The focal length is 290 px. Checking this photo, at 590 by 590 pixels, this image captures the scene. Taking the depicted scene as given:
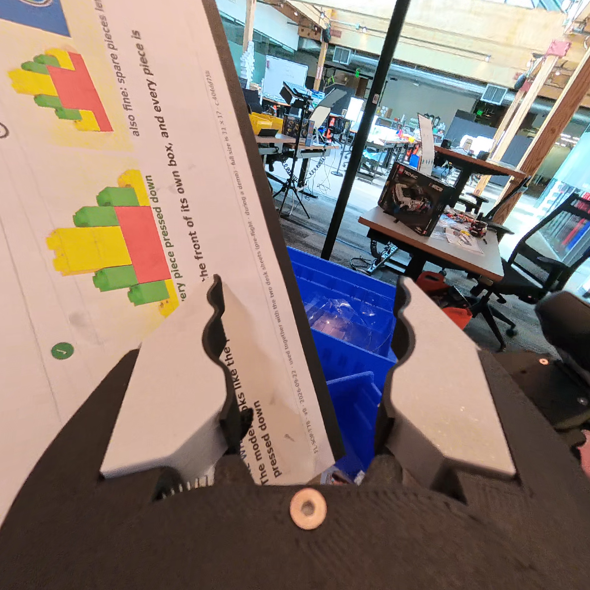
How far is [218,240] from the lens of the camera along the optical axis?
170 mm

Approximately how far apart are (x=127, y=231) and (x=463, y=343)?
0.511 feet

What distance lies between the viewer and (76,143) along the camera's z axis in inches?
5.78

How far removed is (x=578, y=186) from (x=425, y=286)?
4864 millimetres

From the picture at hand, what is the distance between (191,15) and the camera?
7.29 inches

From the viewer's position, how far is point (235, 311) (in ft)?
0.545

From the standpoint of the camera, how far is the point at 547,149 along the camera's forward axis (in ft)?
9.425

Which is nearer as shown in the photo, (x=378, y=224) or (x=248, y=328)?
(x=248, y=328)

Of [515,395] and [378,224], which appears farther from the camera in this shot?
[378,224]

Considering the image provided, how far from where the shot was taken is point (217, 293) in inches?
4.98

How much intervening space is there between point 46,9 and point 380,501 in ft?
0.775

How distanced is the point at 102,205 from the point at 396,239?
1.569 m

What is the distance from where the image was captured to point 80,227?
5.58 inches

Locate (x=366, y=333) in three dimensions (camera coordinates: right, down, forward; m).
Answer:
(0.142, 0.078, 0.561)

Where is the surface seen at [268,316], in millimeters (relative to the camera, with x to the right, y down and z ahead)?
(-15, 14, 175)

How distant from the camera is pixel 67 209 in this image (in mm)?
141

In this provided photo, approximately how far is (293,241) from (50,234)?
8.553ft

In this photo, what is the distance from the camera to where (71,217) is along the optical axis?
141mm

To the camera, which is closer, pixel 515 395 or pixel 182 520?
pixel 182 520

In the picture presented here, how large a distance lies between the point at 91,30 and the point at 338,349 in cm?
34.8

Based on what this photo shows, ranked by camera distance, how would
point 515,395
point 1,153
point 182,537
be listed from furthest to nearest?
point 1,153
point 515,395
point 182,537

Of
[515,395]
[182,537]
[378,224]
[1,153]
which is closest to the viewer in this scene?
[182,537]

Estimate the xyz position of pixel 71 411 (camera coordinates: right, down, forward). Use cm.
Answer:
(-9.1, 4.8, 12.3)
